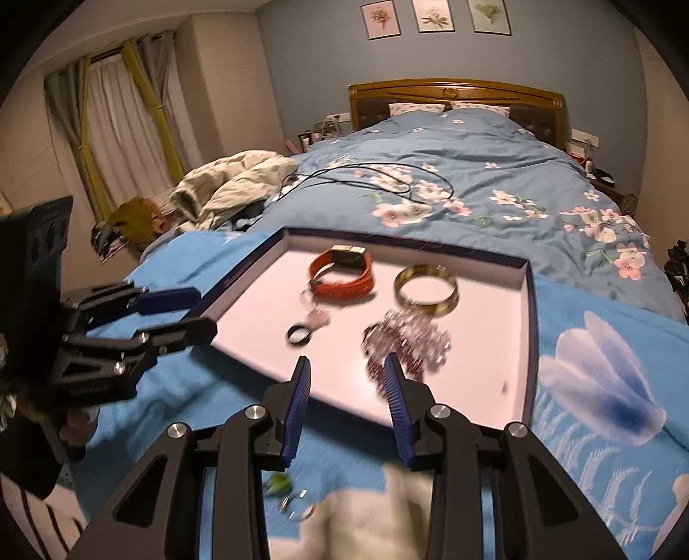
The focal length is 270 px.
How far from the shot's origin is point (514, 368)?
0.169 m

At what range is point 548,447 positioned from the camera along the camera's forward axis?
0.117 metres

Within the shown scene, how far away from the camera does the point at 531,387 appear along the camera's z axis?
0.431 ft

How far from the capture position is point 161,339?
0.127 metres

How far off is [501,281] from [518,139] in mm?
1533

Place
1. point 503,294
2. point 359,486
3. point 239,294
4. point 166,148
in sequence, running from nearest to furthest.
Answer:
point 359,486 < point 503,294 < point 239,294 < point 166,148

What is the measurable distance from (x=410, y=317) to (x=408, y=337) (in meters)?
0.021

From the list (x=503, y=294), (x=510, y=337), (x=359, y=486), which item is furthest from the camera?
(x=503, y=294)

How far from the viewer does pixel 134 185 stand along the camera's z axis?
169.8 cm

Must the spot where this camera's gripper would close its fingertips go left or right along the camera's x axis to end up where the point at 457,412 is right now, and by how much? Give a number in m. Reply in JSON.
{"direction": "right", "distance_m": 0.035}

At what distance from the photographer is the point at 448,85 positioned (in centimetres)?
143.8

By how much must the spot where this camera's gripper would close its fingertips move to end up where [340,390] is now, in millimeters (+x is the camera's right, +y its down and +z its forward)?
(-5, 31, 59)

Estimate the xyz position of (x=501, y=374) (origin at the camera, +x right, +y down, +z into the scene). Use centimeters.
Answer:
(11.8, 5.7, 16.9)

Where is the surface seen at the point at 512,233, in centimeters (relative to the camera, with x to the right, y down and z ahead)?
(37.4, -14.6, 49.7)

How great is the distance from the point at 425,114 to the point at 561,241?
62.29 inches

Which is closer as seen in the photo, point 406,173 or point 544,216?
point 544,216

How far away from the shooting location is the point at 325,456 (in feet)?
0.495

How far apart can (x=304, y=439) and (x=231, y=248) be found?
0.317 metres

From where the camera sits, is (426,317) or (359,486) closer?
(359,486)

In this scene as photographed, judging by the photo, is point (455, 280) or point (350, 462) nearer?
point (350, 462)

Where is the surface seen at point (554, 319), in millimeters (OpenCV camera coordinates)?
(194, 20, 189)

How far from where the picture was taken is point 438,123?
1.318 metres

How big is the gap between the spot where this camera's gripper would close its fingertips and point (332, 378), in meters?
0.073

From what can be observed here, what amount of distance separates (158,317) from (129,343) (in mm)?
223

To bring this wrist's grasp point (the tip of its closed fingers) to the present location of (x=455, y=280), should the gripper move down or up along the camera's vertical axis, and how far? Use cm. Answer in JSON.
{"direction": "up", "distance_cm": 5.4}

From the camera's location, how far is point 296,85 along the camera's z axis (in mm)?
2055
